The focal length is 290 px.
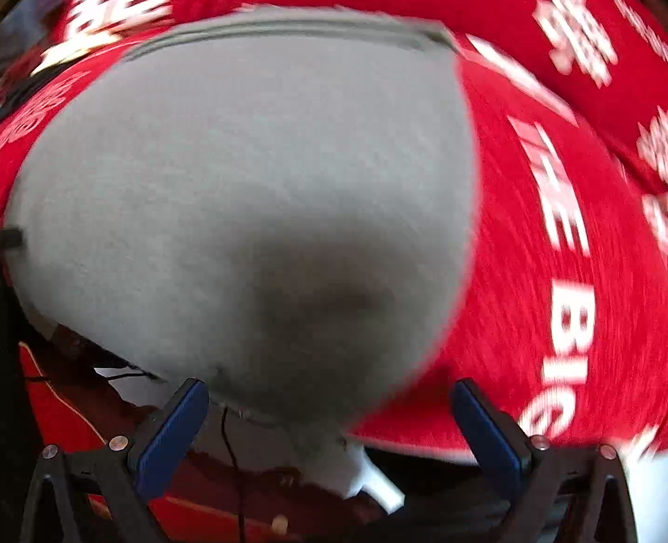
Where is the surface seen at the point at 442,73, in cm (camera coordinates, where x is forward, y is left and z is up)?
(17.5, -8.4, 15.6)

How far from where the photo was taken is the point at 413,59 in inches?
7.12

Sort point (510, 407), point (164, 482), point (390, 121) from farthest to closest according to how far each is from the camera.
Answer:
point (390, 121), point (510, 407), point (164, 482)

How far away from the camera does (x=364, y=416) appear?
106mm

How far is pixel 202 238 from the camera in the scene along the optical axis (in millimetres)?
121

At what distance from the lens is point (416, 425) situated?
0.10m

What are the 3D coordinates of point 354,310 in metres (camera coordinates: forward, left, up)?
(0.116, -0.008, -0.016)

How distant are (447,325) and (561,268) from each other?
0.08m

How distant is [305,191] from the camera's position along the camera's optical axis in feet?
0.42

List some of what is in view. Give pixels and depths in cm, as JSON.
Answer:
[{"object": "red cloth", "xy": [569, 242], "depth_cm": 13.1}]

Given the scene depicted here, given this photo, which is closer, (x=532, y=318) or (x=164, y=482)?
(x=164, y=482)

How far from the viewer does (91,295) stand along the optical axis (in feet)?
0.37

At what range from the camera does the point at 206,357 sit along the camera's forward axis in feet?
0.37

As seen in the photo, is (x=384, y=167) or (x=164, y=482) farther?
(x=384, y=167)

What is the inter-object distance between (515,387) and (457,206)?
93mm

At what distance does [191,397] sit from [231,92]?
0.556 feet

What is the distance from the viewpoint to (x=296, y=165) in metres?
0.13

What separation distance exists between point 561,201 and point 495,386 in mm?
126
